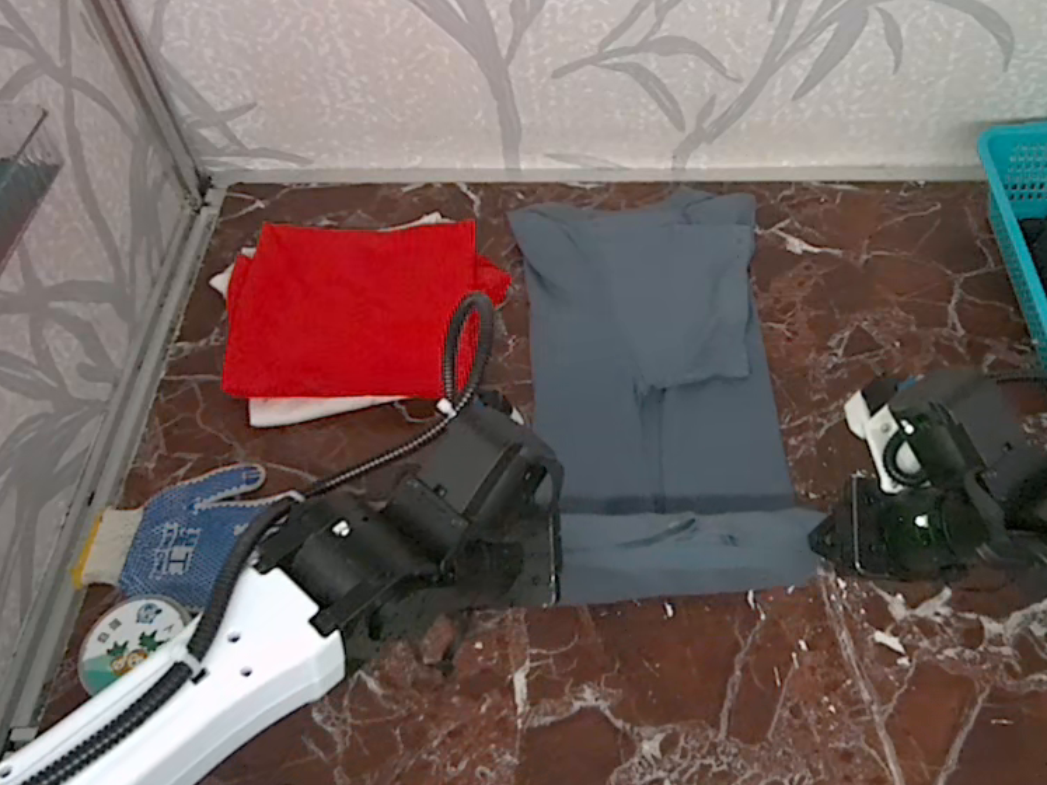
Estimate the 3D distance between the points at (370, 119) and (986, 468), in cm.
85.9
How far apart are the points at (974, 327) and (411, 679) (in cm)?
66.6
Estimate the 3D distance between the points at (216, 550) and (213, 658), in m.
0.495
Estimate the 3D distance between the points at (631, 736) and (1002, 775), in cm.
29.7
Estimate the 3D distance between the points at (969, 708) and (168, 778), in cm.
63.2
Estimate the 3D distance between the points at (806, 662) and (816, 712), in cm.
4.2
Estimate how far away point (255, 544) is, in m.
0.533
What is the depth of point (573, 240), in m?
1.165
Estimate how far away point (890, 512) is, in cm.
71.2
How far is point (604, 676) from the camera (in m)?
0.866
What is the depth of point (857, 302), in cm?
113.0
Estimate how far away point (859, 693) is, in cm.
85.7
